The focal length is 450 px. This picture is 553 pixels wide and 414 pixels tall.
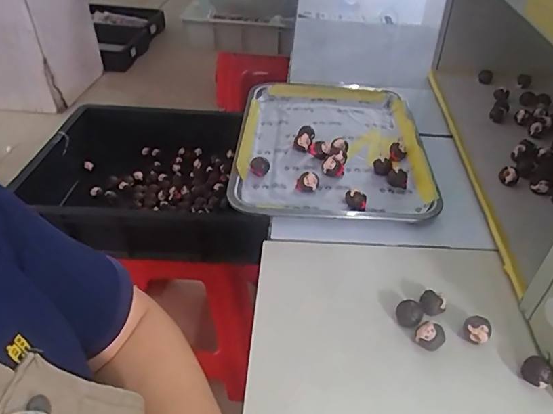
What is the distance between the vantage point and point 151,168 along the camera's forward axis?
1099mm

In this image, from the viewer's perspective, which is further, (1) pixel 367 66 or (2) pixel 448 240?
(1) pixel 367 66

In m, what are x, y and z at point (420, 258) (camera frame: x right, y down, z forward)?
(0.163, 0.058, 0.502)

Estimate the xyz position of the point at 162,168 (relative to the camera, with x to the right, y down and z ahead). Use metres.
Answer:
(-0.271, -0.094, 1.112)

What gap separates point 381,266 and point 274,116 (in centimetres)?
34.9

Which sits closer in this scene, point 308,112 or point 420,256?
point 420,256

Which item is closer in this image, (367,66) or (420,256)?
(420,256)

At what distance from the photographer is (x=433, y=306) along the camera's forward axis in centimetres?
43.0

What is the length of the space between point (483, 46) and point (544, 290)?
566 mm

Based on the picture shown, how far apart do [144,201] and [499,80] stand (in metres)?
0.788

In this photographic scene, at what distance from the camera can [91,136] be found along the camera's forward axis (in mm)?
1124

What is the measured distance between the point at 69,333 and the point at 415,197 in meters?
0.437

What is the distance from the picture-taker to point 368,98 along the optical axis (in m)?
0.794

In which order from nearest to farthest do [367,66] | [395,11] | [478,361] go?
1. [478,361]
2. [367,66]
3. [395,11]

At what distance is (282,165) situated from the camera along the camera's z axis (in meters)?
0.622

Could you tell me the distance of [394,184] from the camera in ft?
1.934

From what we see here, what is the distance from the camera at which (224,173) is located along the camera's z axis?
1084mm

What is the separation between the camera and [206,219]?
79.9 cm

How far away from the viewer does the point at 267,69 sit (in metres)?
1.847

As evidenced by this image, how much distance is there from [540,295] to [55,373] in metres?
0.403

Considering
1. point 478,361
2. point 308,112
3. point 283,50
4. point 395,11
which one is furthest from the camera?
point 395,11

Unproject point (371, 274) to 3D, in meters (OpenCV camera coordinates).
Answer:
(0.103, 0.073, 0.482)

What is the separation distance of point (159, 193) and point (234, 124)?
27.5 cm
